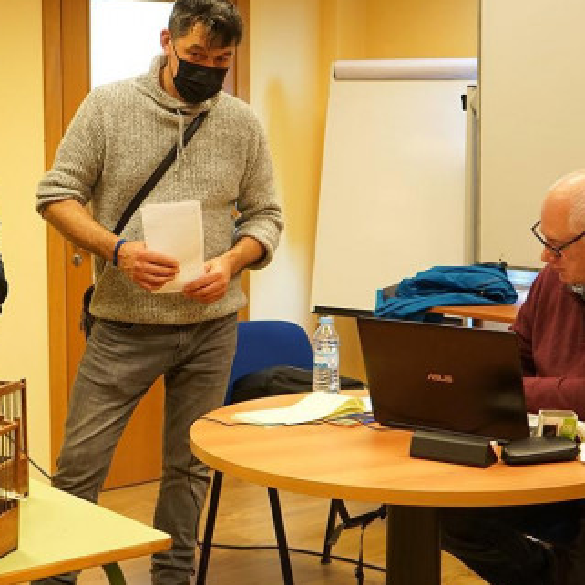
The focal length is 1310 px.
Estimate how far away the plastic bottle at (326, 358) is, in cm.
340.8
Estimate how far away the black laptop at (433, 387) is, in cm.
266.4
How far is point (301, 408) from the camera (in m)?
3.038
